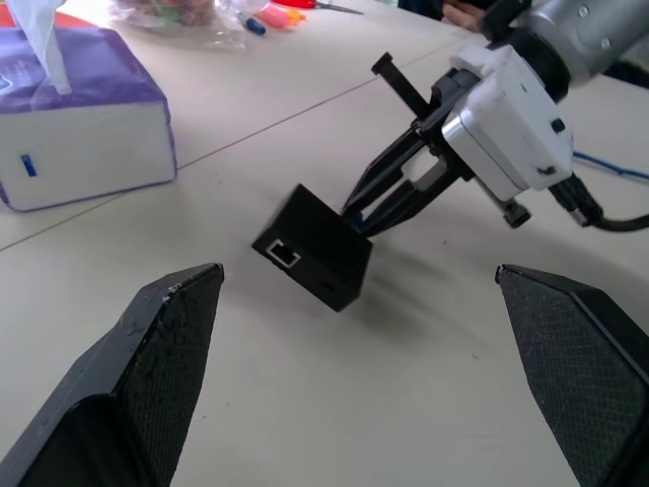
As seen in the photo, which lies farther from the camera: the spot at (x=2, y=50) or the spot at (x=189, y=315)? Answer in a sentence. The spot at (x=2, y=50) is the more distant one.
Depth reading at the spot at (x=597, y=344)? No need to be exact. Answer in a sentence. It's about 6cm away.
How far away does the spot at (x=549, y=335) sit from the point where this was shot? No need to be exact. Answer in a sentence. The depth is 8cm.
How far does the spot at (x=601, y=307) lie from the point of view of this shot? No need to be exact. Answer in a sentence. I'd estimate 7cm.
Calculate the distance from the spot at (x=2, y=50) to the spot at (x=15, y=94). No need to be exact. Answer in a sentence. The distance is about 5cm.
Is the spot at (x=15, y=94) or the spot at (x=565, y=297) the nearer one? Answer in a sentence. The nearer one is the spot at (x=565, y=297).
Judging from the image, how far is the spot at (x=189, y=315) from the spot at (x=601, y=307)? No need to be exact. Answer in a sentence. They're about 8cm apart.
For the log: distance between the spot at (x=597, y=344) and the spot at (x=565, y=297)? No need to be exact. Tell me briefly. Somewhere around 1cm.
